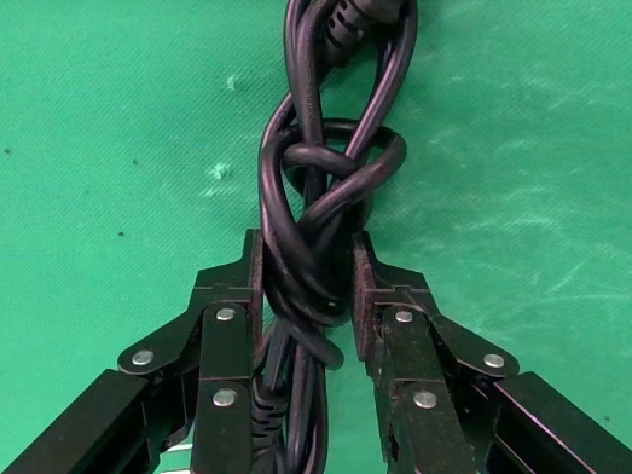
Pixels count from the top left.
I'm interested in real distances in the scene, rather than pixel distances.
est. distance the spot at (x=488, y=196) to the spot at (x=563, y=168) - 2.4cm
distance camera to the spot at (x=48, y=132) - 18.2cm
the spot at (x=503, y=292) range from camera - 18.6cm
